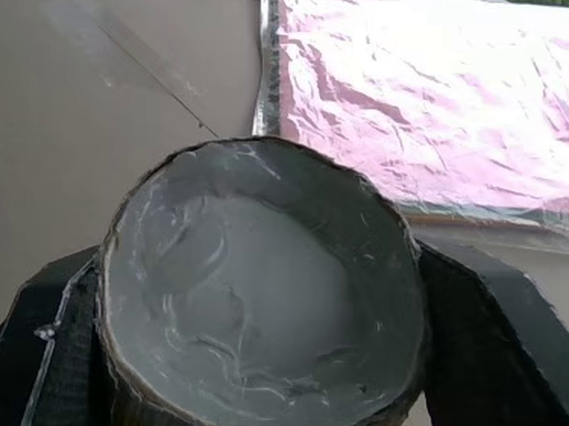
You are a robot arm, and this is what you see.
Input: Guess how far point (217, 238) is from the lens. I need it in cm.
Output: 9.7 cm
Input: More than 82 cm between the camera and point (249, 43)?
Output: No
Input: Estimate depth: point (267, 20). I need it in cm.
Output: 53.5 cm
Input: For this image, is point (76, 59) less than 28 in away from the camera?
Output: Yes
